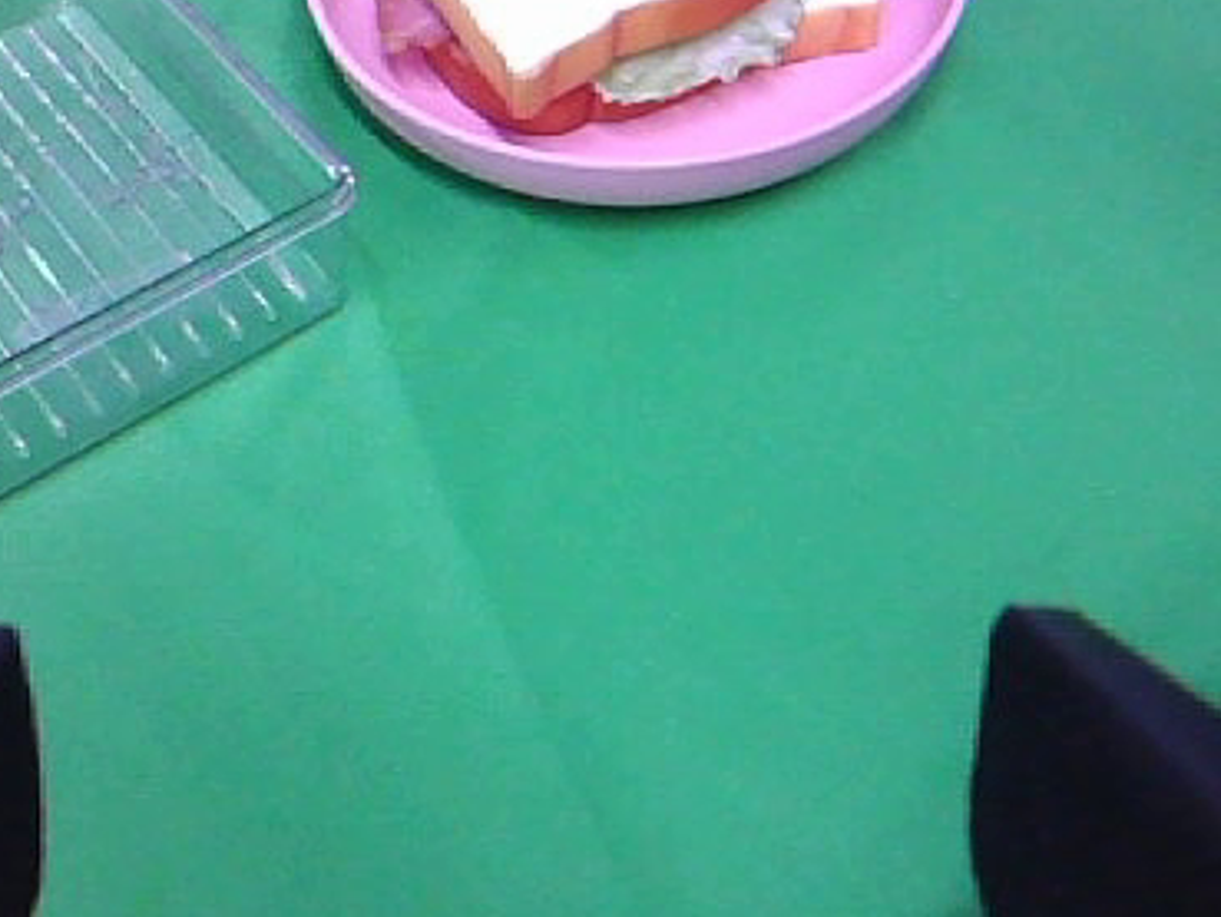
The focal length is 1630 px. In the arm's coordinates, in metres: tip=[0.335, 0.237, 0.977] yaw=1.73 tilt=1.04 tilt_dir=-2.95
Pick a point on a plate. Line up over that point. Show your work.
Plate: at (759, 127)
Where the gripper would land: below the image
Error right in the image ≈ 0.074 m
Error up in the image ≈ 0.304 m
Image right, in the arm's axes = (cos(yaw), sin(yaw)) = (cos(1.73), sin(1.73)) = (-0.159, 0.987)
Image up, in the arm's axes = (-sin(yaw), cos(yaw)) = (-0.987, -0.159)
Move = error right × image right + error up × image up = 0.074 × (-0.159, 0.987) + 0.304 × (-0.987, -0.159) = (-0.312, 0.025) m
New position = tip + move = (0.335, 0.237) + (-0.312, 0.025) = (0.023, 0.262) m
Distance to move = √((-0.312)² + 0.025²) = 0.313 m
Already lined up (within 0.02 m)? 0.313 ≥ 0.02, so no
